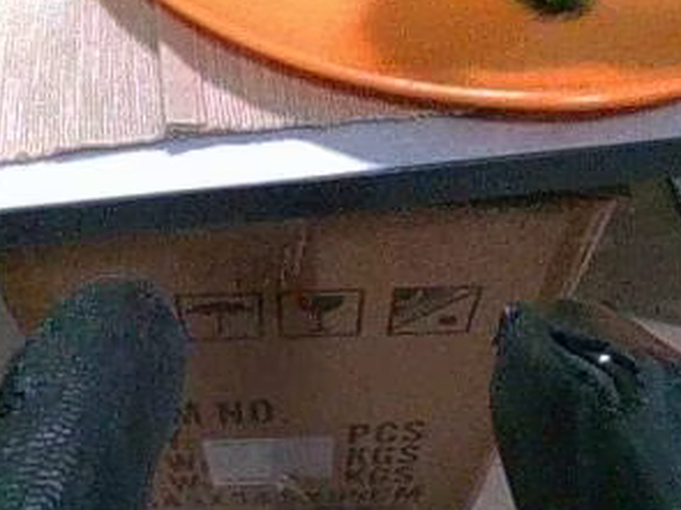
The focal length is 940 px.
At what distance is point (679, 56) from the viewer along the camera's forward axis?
23.7 centimetres

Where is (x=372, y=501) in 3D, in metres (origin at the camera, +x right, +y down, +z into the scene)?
(0.027, 0.218, 0.828)

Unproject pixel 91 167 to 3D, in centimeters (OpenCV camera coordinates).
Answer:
(-6.1, -2.1, 22.5)

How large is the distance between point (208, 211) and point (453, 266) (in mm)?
290

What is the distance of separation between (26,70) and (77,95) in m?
0.017

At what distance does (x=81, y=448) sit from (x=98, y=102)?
180mm

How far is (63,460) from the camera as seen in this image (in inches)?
2.55

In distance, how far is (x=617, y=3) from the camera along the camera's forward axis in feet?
0.832

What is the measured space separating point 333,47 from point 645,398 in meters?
0.178

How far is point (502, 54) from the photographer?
238 millimetres

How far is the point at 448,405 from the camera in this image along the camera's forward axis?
66.7 cm

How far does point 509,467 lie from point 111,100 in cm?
16.6

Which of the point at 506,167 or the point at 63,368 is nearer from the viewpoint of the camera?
the point at 63,368

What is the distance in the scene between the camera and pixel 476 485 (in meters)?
0.808

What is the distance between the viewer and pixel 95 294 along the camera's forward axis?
0.300ft

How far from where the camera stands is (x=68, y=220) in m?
0.225

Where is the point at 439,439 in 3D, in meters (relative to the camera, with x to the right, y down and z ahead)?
(0.075, 0.142, 0.726)

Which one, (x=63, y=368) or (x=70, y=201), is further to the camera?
(x=70, y=201)

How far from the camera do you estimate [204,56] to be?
24.1cm

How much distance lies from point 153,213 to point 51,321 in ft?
0.474
